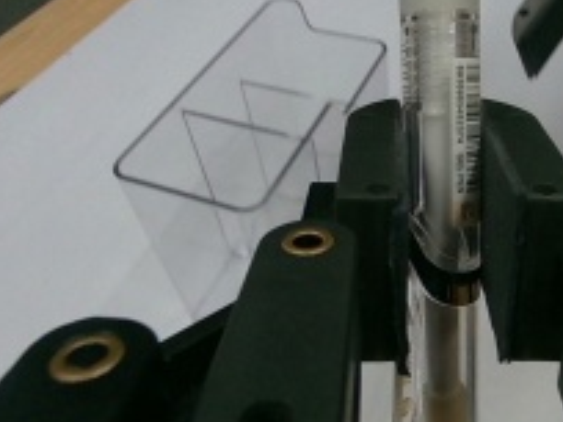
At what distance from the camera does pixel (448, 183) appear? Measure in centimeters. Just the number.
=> 9.6
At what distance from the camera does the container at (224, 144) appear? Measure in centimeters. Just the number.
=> 25.4
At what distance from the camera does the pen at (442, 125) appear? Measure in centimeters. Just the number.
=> 9.5
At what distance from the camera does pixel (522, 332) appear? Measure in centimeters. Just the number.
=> 8.2
